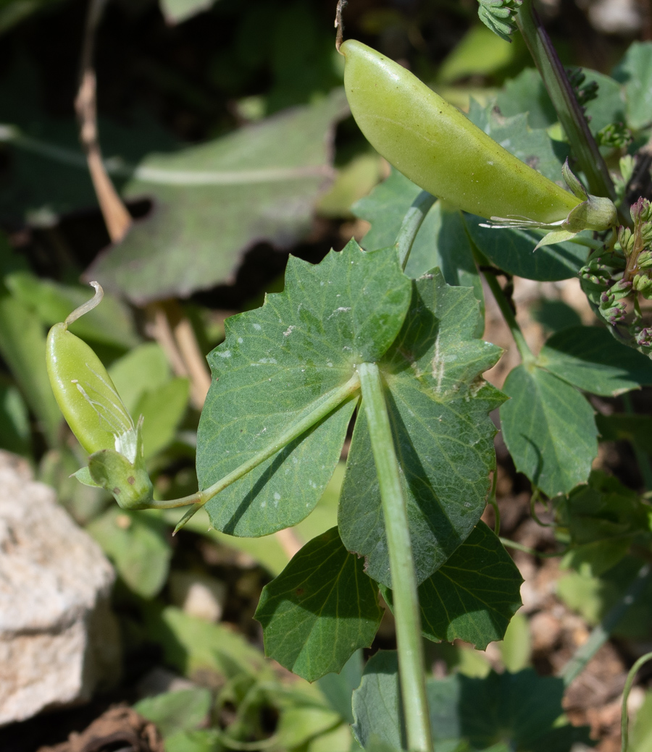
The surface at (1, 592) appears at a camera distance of 190 mm.
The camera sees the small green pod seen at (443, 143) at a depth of 130 mm.
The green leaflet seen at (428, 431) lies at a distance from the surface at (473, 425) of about 6 mm.
